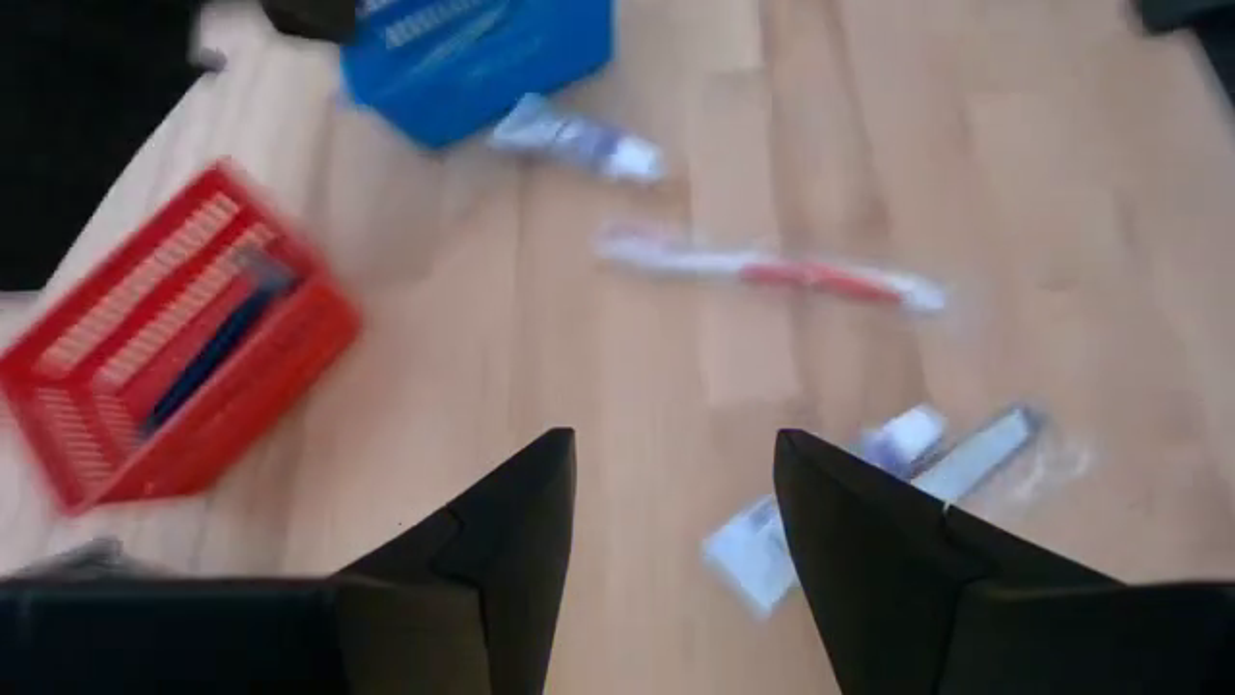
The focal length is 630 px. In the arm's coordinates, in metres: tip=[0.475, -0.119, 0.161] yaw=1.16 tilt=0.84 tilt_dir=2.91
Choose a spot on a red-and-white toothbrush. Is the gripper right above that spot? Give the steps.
Red-and-white toothbrush: pixel (774, 275)
Where the gripper would land: (728, 578)
Error right in the image ~ 0.032 m
Error up in the image ~ 0.132 m
Image right, in the arm's axes = (cos(yaw), sin(yaw)) = (cos(1.16), sin(1.16)) = (0.399, 0.917)
Image up, in the arm's axes = (-sin(yaw), cos(yaw)) = (-0.917, 0.399)
Move = error right * image right + error up * image up = 0.032 * (0.399, 0.917) + 0.132 * (-0.917, 0.399) = (-0.108, 0.082) m
Goal = tip + move = (0.475, -0.119) + (-0.108, 0.082) = (0.367, -0.037) m
Distance to move = sqrt((-0.108)**2 + 0.082**2) = 0.136 m
Lined up (within 0.02 m)? 0.136 >= 0.02, so no
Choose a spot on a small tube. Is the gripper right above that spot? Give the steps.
Small tube: pixel (576, 141)
Where the gripper would land: (728, 578)
Error right in the image ~ -0.059 m
Error up in the image ~ 0.210 m
Image right, in the arm's axes = (cos(yaw), sin(yaw)) = (cos(1.16), sin(1.16)) = (0.399, 0.917)
Image up, in the arm's axes = (-sin(yaw), cos(yaw)) = (-0.917, 0.399)
Move = error right * image right + error up * image up = -0.059 * (0.399, 0.917) + 0.210 * (-0.917, 0.399) = (-0.216, 0.030) m
Goal = tip + move = (0.475, -0.119) + (-0.216, 0.030) = (0.259, -0.089) m
Distance to move = sqrt((-0.216)**2 + 0.030**2) = 0.218 m
Lined up (within 0.02 m)? 0.218 >= 0.02, so no
